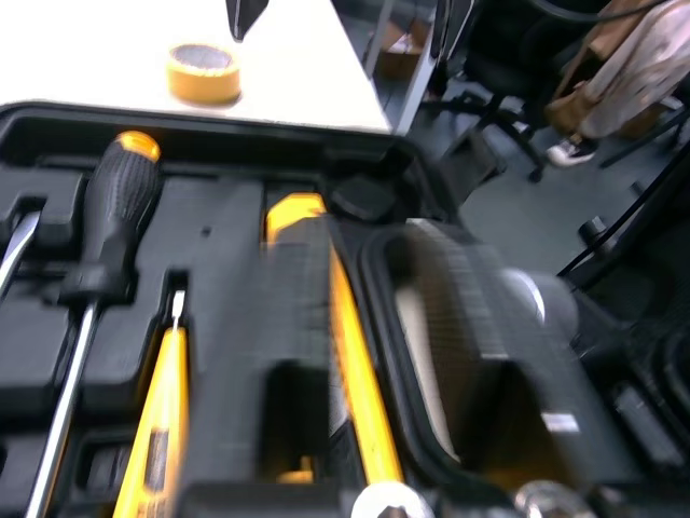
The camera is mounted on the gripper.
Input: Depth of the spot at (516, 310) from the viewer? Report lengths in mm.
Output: 67 mm
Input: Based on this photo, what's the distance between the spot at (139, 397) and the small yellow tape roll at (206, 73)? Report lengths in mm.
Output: 238 mm
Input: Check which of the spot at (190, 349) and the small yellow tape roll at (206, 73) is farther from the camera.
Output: The small yellow tape roll at (206, 73)
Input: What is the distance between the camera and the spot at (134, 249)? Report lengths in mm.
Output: 161 mm
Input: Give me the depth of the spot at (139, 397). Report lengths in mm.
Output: 125 mm
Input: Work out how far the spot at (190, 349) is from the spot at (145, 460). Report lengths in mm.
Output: 32 mm
